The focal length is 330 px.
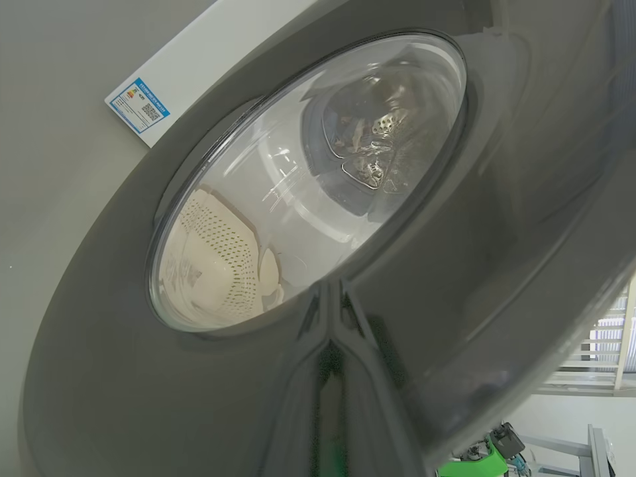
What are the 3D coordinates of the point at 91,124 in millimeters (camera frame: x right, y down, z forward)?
(-376, -189, 546)

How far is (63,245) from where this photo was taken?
498 millimetres

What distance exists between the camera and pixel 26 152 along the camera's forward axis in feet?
1.551

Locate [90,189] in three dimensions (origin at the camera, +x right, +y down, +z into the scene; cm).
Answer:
(-36.6, -7.9, 53.6)

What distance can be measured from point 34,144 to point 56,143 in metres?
0.029

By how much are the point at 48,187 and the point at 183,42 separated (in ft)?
0.967

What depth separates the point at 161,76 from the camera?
1.590ft

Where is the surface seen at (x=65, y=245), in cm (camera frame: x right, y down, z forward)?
(-37.8, 1.0, 50.1)

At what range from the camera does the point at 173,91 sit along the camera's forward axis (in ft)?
1.644

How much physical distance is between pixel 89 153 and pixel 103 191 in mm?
65

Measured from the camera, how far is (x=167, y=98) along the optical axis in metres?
0.516

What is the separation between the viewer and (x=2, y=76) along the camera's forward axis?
453 mm

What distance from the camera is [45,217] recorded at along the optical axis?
19.01 inches

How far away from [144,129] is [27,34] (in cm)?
20.3

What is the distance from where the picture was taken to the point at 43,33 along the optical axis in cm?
49.5

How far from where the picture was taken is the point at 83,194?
528mm
